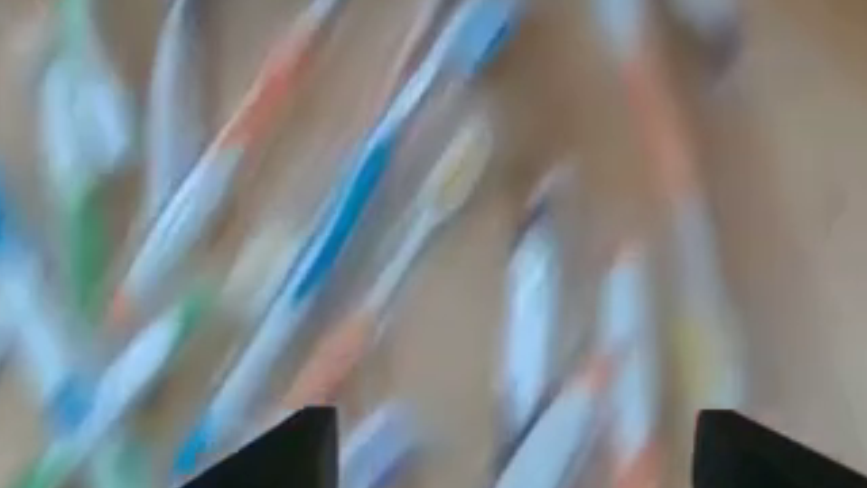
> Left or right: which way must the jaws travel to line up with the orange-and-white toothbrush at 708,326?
right
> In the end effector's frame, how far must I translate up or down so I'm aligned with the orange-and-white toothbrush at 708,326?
down by 4 centimeters
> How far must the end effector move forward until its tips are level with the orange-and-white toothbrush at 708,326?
about 14 centimeters
